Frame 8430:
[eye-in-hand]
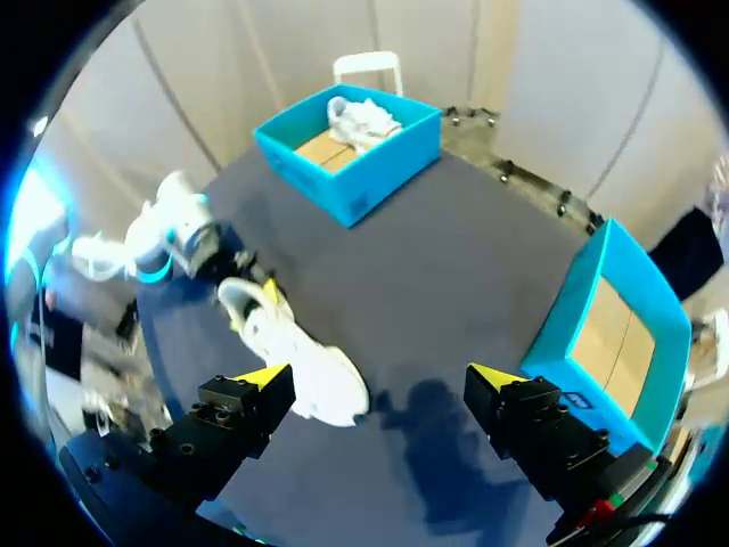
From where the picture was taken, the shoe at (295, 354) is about 30 centimeters away.
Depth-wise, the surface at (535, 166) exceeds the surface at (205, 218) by 96 centimeters.
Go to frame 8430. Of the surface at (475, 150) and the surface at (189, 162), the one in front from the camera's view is the surface at (189, 162).
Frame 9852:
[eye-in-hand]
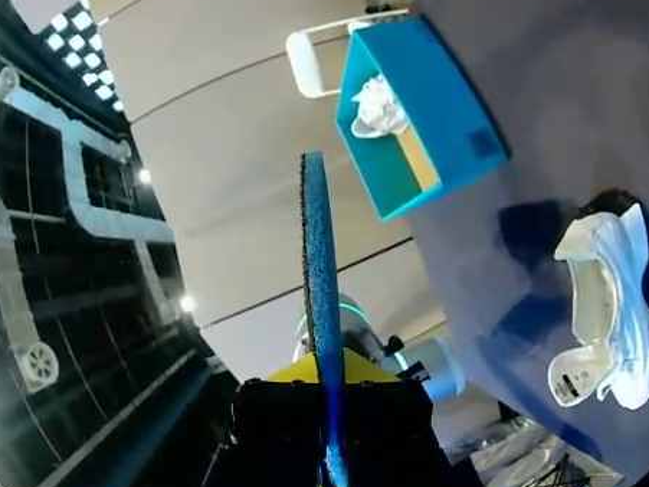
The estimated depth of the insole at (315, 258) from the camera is 9 centimeters.
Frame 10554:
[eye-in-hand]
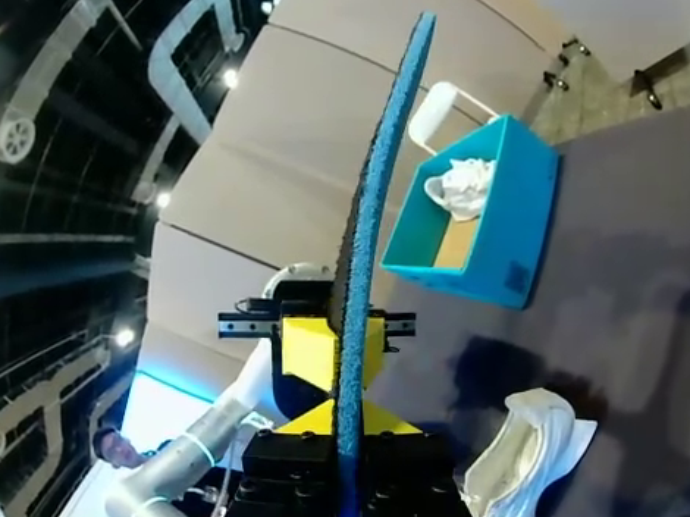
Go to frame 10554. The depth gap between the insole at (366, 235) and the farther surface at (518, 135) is 35 centimeters.
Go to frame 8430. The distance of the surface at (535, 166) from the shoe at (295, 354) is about 182 centimeters.
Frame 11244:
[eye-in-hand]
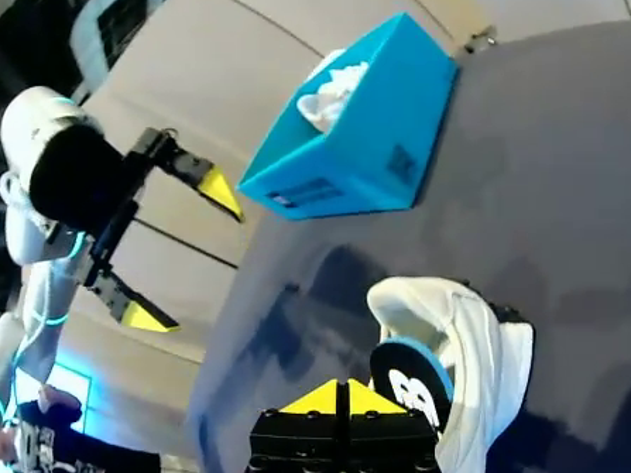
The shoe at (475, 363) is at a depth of 13 centimeters.
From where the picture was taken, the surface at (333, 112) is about 53 centimeters away.
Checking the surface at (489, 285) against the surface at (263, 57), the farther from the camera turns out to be the surface at (263, 57).
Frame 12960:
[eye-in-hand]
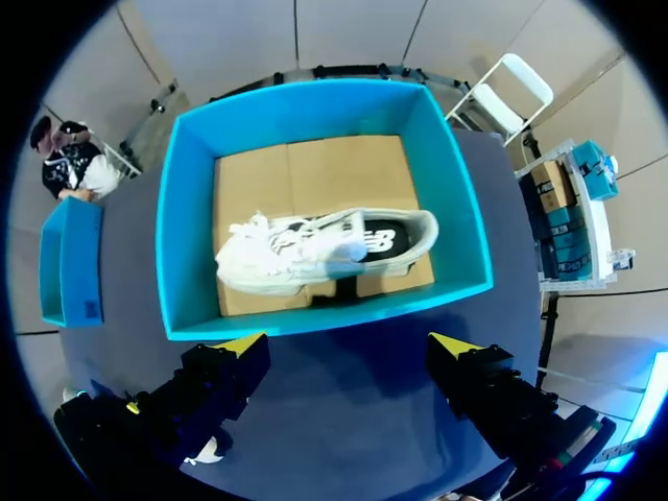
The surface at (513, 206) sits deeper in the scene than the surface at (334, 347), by 7 centimeters.
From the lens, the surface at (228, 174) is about 33 centimeters away.
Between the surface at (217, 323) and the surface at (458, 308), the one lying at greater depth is the surface at (458, 308).
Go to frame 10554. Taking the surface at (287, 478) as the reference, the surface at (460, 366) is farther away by 46 centimeters.
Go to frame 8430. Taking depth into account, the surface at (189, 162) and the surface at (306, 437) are 162 centimeters apart.
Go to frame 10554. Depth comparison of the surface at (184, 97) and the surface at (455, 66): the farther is the surface at (184, 97).
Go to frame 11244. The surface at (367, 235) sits 40 centimeters from the camera.
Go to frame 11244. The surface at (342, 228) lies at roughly 47 centimeters from the camera.
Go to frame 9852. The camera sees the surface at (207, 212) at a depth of 184 centimeters.
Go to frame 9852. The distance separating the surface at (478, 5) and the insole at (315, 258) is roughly 45 centimeters.
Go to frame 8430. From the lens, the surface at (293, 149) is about 61 centimeters away.
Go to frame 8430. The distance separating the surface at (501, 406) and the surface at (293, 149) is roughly 76 centimeters.
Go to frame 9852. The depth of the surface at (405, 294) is 186 centimeters.
